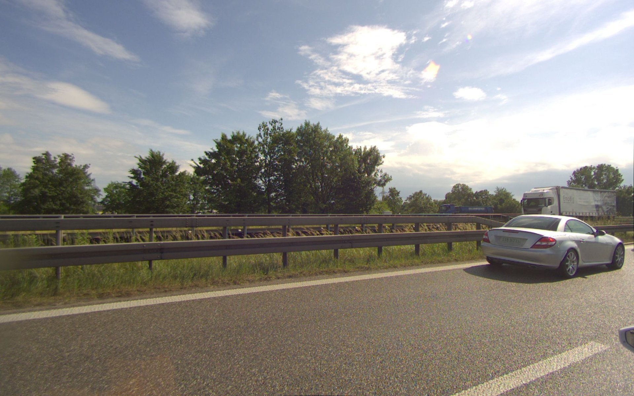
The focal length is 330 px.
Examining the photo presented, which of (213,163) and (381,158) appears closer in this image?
(213,163)

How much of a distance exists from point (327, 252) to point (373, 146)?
30.5 metres

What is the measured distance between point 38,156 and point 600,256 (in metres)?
44.5

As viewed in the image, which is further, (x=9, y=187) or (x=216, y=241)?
(x=9, y=187)

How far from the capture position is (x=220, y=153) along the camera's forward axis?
1232 inches

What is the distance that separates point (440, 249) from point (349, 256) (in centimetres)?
307

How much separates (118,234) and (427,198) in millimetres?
78805

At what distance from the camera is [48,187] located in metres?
33.3

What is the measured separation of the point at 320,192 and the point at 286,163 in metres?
5.27

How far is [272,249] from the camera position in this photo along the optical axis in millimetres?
6703

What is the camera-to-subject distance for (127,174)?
117 ft

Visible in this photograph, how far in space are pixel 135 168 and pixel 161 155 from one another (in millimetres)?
2869

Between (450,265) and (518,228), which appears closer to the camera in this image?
(518,228)

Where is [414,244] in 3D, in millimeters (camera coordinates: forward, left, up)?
(9044, -2636, -1185)

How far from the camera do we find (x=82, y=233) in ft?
23.9

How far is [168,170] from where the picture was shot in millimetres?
36584

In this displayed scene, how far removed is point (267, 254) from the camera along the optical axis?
747 cm

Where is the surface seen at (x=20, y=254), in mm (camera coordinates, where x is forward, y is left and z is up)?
(4848, 4455, -783)

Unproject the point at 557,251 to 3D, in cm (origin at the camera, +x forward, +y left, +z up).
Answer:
(673, -494, -103)

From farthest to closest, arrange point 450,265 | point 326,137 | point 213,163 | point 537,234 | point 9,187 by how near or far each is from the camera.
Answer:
point 9,187 → point 326,137 → point 213,163 → point 450,265 → point 537,234

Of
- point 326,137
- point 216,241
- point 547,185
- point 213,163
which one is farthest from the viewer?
point 547,185

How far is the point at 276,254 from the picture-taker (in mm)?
7517

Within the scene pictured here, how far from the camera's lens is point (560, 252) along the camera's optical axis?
267 inches
